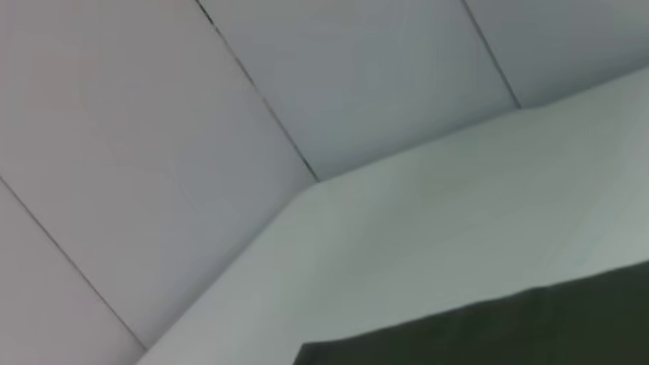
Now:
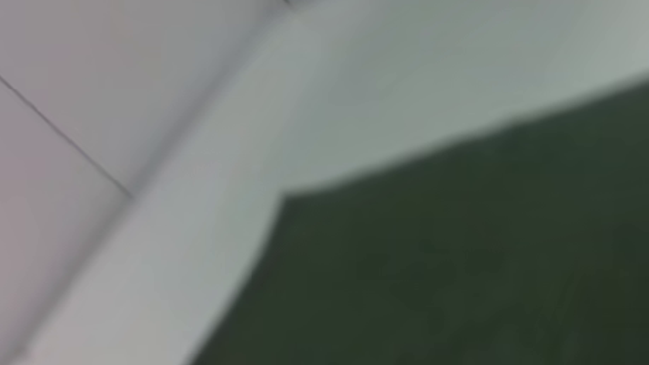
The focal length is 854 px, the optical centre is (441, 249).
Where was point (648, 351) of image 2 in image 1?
out of view
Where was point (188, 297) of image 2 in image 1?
out of view
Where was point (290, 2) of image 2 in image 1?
[320, 179]
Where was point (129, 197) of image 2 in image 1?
[143, 349]
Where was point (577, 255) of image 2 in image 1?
out of view
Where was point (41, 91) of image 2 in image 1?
[76, 240]
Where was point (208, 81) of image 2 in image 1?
[234, 244]
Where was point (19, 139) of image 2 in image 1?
[47, 283]
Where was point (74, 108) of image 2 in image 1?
[104, 259]
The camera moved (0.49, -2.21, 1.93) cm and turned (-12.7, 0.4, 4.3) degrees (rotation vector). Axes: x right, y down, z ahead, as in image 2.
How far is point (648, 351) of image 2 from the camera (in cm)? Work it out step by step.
Match in image 1: out of view, so can't triangulate
Depth: about 39.3 cm
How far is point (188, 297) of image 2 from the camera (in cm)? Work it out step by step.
Match in image 1: out of view, so can't triangulate
Depth: about 74.8 cm
